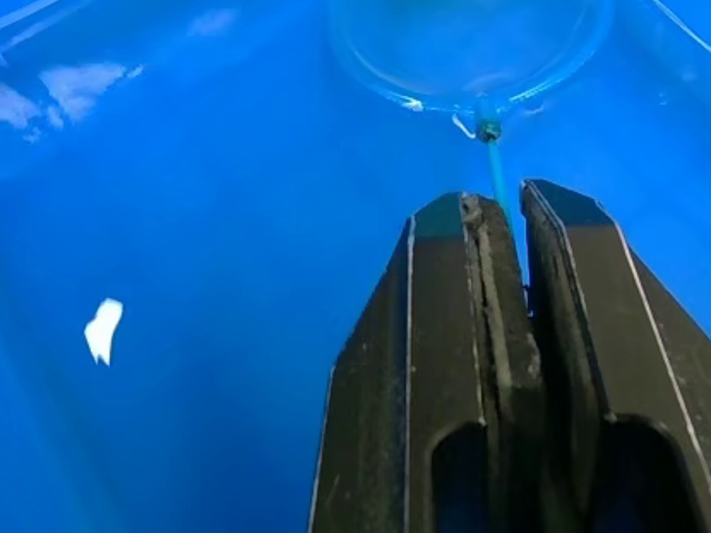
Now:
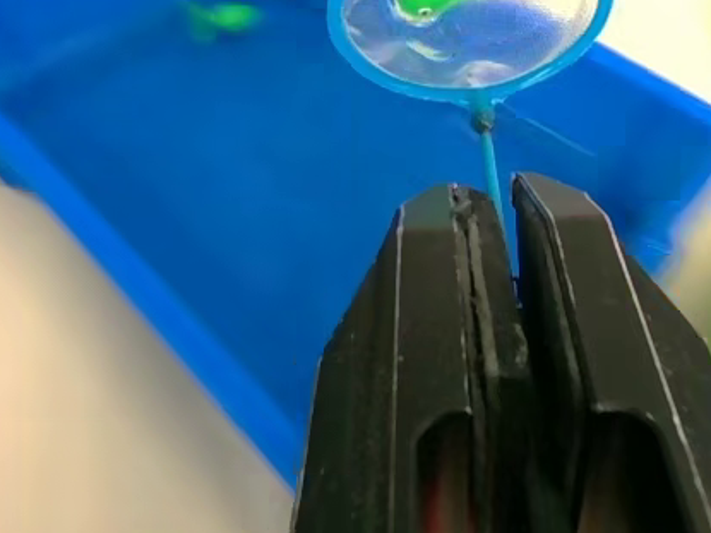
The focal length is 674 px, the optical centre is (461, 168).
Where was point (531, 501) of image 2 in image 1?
on the gripper
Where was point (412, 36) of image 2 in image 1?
moved
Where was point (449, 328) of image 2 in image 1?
on the gripper
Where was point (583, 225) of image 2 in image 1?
on the gripper
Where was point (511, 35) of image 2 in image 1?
moved
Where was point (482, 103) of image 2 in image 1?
moved
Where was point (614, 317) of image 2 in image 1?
on the gripper
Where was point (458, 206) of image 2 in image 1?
on the gripper
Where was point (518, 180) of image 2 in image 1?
on the gripper
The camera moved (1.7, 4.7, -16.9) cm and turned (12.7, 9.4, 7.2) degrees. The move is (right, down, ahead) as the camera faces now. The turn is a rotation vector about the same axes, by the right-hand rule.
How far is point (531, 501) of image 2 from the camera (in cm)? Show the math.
In image 1: it moves with the camera, so can't triangulate
Depth: about 6.2 cm
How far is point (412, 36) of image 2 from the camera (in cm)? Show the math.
In image 1: it moved, so can't triangulate
Depth: about 17.3 cm
